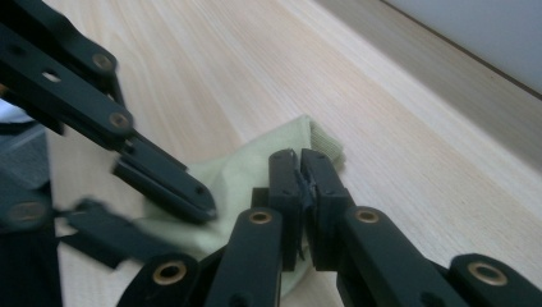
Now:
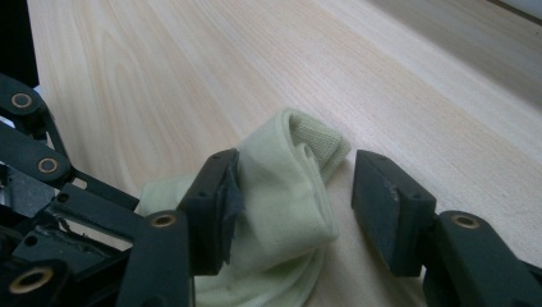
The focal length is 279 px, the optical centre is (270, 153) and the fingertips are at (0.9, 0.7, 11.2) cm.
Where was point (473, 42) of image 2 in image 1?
[444, 79]
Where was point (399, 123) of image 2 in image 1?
[382, 138]
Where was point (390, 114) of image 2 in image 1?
[375, 130]
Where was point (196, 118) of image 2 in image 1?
[200, 119]
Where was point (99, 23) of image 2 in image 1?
[107, 23]
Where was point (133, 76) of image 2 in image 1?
[140, 76]
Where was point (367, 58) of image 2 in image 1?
[358, 82]
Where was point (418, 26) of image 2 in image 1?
[401, 61]
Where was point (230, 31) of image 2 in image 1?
[237, 46]
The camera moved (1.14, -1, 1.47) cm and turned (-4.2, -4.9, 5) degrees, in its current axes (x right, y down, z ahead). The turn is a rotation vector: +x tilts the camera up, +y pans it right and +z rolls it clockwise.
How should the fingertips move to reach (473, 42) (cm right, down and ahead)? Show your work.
Same point in image 1: (444, 79)
Lens distortion: small
Without the rotation = (444, 79) rotated by (4.2, 4.9, -5) degrees = (475, 34)
Parallax in y = 34 - 42 = -8 px, too small to triangulate
Depth by eye ~ 12.2 cm
Right of the camera = (x - centre x) * depth / focal length = (473 - 270) * 12.2 / 279 = 8.9 cm
Down from the camera = (y - centre y) * depth / focal length = (42 - 153) * 12.2 / 279 = -4.9 cm
From the fingertips = (right, down, depth) - fingertips = (8.9, -4.9, 12.2) - (0.9, 0.7, 11.2) = (8.0, -5.6, 1.0) cm
Would closing now pinch that exact spot? no
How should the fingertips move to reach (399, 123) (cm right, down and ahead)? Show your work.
Same point in image 1: (382, 138)
Lens distortion: small
Without the rotation = (382, 138) rotated by (4.2, 4.9, -5) degrees = (409, 105)
Parallax in y = 105 - 123 = -18 px
Pixels from centre = 105 - 153 = -48 px
Depth = (focal length * move down - pixels from centre * move ahead) / parallax = (279 * (-1) - (-48) * 1.47) / (-18) = (-279 - (-70.56)) / (-18) = -208.44 / (-18) = 11.6 cm
Right of the camera = (x - centre x) * depth / focal length = (399 - 270) * 11.6 / 279 = 5.4 cm
Down from the camera = (y - centre y) * depth / focal length = (123 - 153) * 11.6 / 279 = -1.2 cm
From the fingertips = (right, down, depth) - fingertips = (5.4, -1.2, 11.6) - (0.9, 0.7, 11.2) = (4.5, -1.9, 0.4) cm
Would closing now pinch that exact spot? maybe
